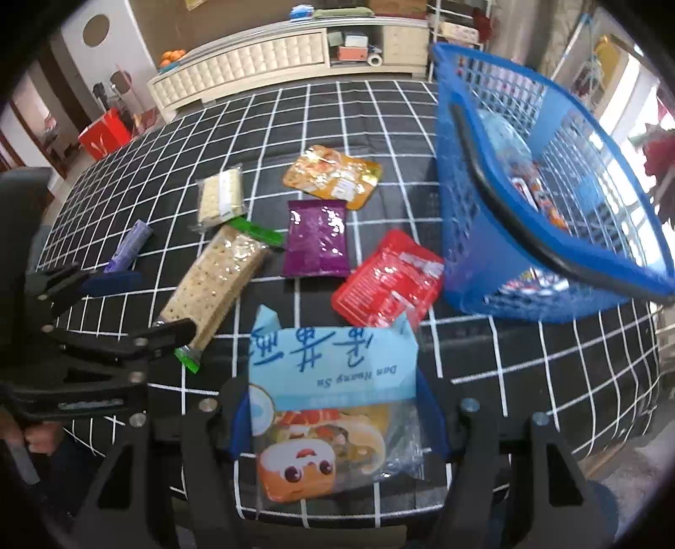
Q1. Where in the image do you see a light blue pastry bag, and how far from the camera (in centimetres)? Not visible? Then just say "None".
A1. (333, 380), 9.2 cm

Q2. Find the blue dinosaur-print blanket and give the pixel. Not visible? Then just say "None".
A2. None

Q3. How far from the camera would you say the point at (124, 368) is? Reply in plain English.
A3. The depth is 9.3 cm.

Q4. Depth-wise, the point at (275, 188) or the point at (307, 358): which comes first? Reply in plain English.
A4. The point at (307, 358) is the nearer one.

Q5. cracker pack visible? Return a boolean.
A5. True

